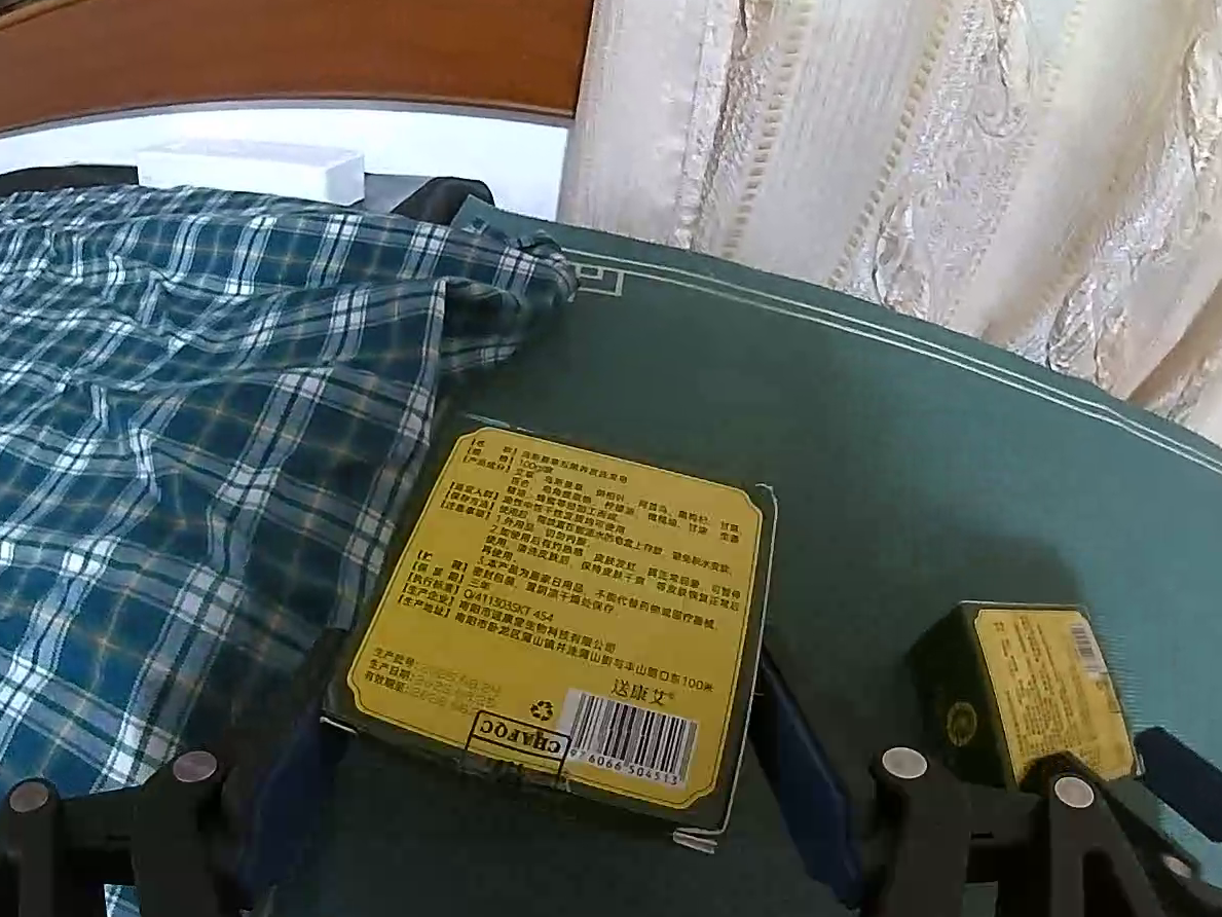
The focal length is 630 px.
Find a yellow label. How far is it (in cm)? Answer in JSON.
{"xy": [551, 600], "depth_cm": 9.9}
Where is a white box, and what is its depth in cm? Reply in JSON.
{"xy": [253, 171], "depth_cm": 31.4}
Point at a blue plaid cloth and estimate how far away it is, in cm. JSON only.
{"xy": [37, 467], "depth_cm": 14.9}
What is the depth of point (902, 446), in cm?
25.8
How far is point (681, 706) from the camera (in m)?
0.089
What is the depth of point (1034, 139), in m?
0.265
